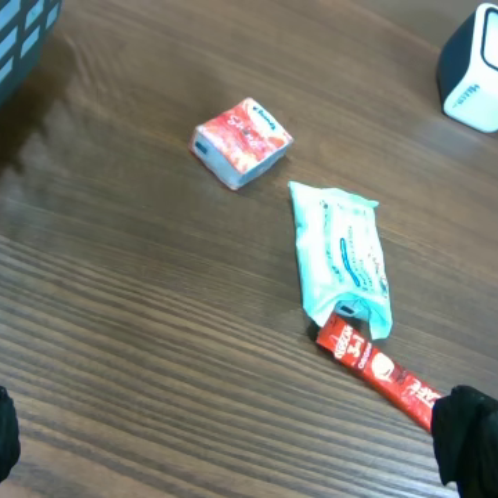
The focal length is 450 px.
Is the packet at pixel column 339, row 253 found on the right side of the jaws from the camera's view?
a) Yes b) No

a)

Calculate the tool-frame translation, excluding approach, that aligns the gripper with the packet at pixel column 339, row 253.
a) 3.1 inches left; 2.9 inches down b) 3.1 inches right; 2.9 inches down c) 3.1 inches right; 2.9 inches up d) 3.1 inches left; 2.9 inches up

b)

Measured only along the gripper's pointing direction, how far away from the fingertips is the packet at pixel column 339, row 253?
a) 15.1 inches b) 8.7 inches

b)

